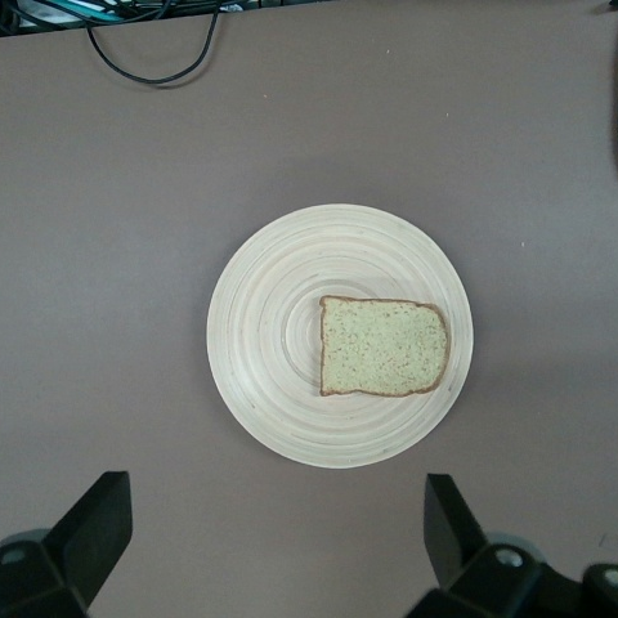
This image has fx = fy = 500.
[request] Tell the distance of the fingers tips to the plate @ x=344, y=250. Tell me briefly.
[reply] 44.2 centimetres in a straight line.
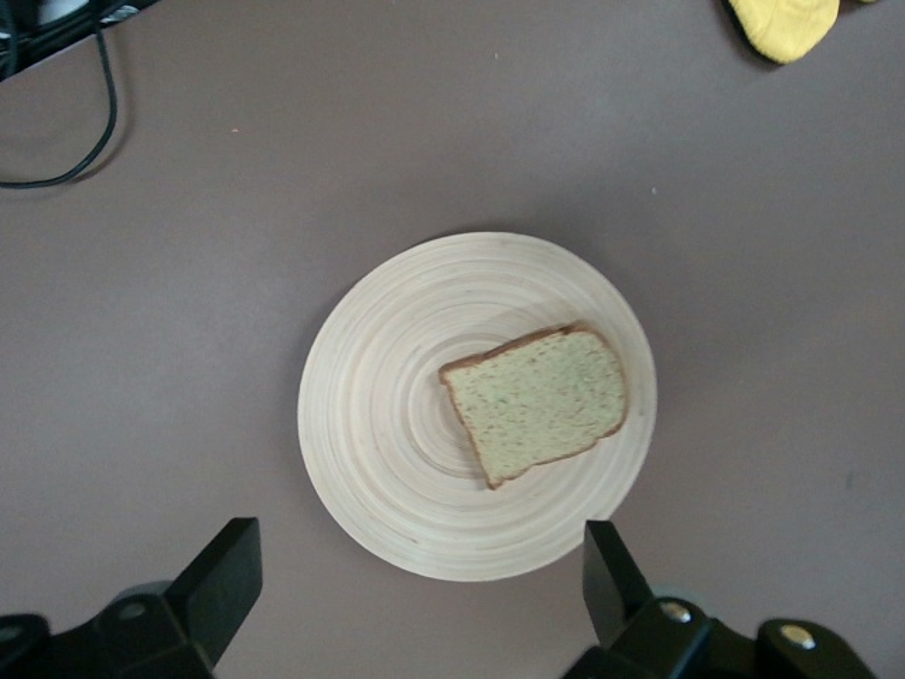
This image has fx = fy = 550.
[request] Tell the distance of the fingers tips to the plate @ x=390, y=463. Tell me briefly.
[reply] 31.0 centimetres in a straight line.
